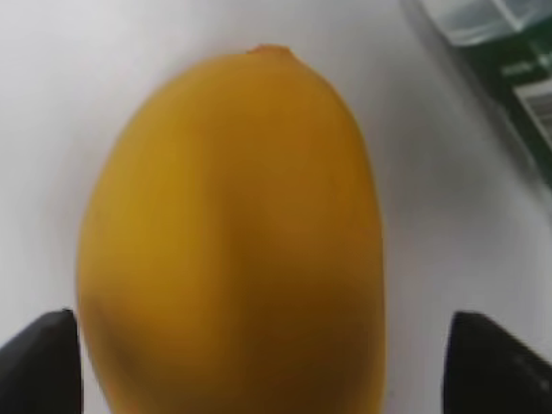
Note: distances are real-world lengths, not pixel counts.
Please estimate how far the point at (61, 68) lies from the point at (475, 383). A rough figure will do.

My estimate is 11 centimeters.

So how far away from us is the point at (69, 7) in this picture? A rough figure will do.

15 centimeters from the camera.

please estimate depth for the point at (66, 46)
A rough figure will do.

About 16 centimeters from the camera.

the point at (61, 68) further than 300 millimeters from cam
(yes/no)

no

